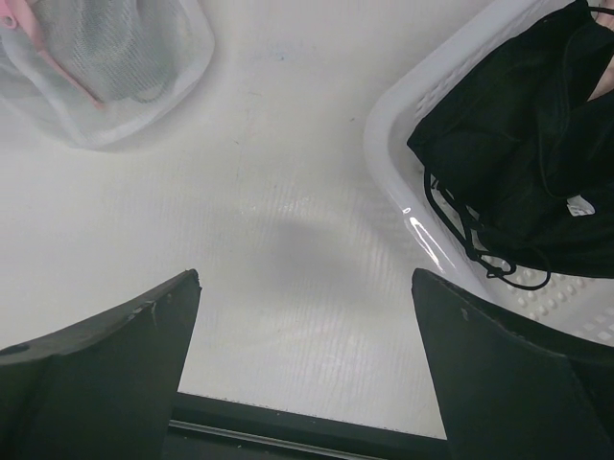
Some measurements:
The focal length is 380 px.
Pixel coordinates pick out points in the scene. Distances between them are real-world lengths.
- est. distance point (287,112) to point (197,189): 10.1 centimeters
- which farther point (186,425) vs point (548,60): Point (186,425)
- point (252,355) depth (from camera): 32.7 centimeters
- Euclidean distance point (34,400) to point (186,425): 31.4 centimeters
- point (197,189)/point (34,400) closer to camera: Point (34,400)
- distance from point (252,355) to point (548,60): 30.2 centimeters
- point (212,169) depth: 31.9 centimeters
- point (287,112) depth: 31.4 centimeters
